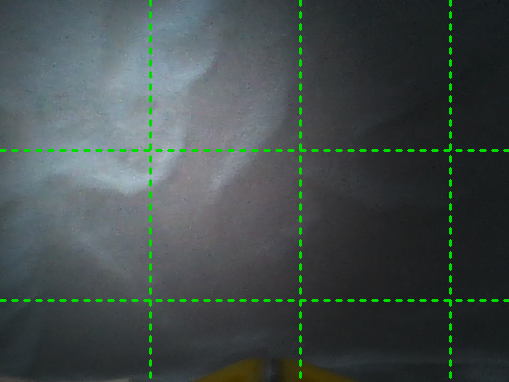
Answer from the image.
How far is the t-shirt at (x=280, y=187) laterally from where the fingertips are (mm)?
Right by 5 millimeters.

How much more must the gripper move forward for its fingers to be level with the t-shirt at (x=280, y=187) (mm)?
91 millimeters.

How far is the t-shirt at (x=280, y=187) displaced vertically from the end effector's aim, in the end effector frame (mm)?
Up by 14 millimeters.

